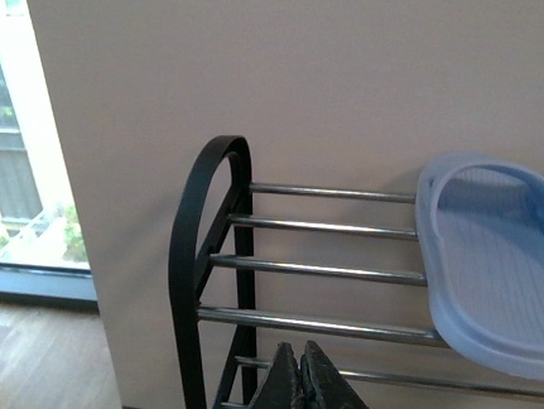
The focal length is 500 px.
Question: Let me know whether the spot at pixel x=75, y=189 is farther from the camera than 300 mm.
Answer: Yes.

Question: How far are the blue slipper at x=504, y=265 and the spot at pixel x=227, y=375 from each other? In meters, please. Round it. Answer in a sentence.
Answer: The actual distance between the blue slipper at x=504, y=265 and the spot at pixel x=227, y=375 is close to 0.26 m.

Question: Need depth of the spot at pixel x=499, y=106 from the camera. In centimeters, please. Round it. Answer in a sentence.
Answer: The distance from the camera to the spot at pixel x=499, y=106 is 43 cm.

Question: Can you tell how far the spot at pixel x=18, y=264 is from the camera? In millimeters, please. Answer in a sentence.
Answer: Along the camera's viewing axis, the spot at pixel x=18, y=264 is 1138 mm out.

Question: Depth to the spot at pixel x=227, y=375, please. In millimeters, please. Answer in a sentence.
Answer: The distance from the camera to the spot at pixel x=227, y=375 is 457 mm.

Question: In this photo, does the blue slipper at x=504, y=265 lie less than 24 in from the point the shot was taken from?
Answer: Yes.

